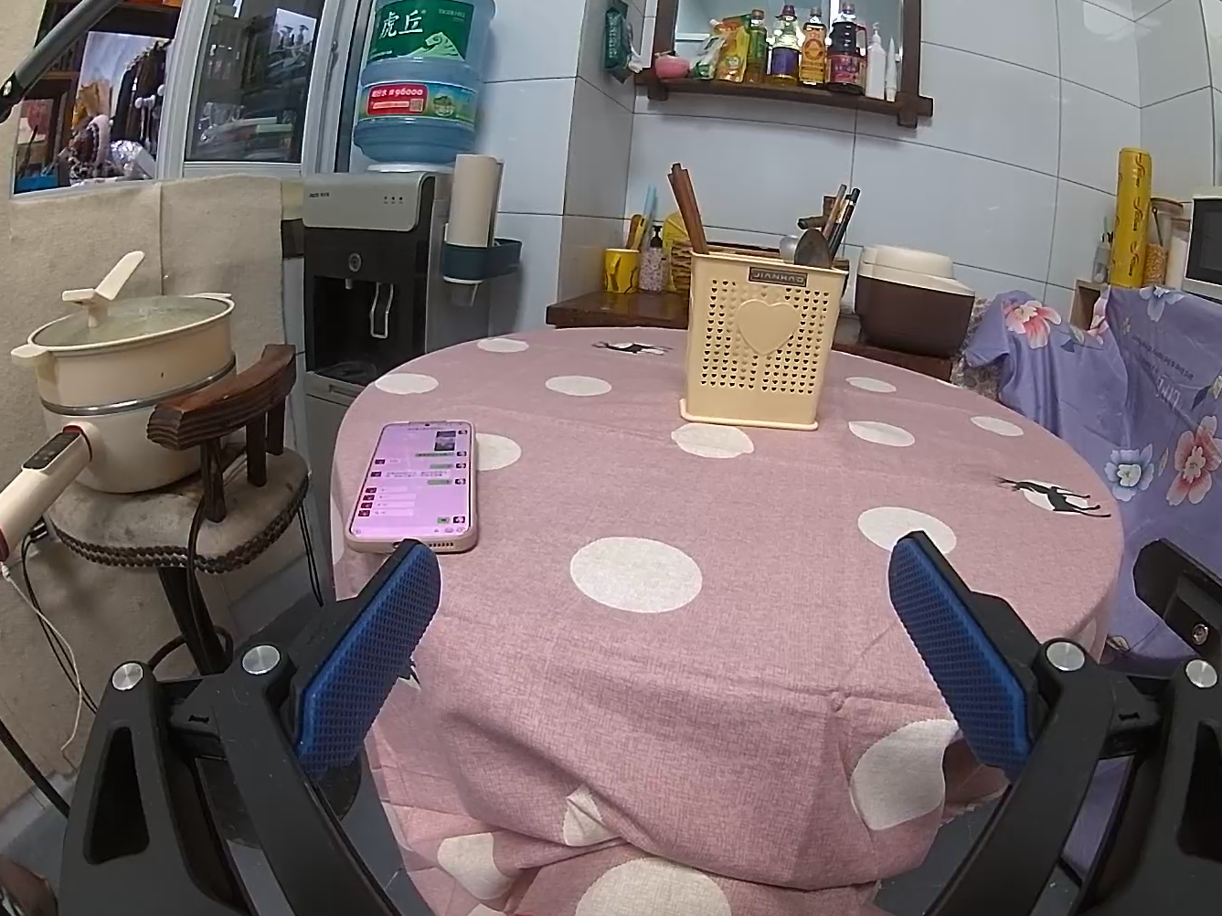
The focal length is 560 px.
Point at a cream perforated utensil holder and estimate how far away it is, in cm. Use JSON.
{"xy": [761, 317], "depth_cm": 49.4}
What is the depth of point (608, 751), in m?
0.19
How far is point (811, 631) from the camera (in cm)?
24.8
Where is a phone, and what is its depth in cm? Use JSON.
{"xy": [416, 491], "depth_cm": 31.6}
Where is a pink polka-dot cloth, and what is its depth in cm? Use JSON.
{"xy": [674, 713], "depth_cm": 20.1}
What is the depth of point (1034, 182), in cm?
119.8
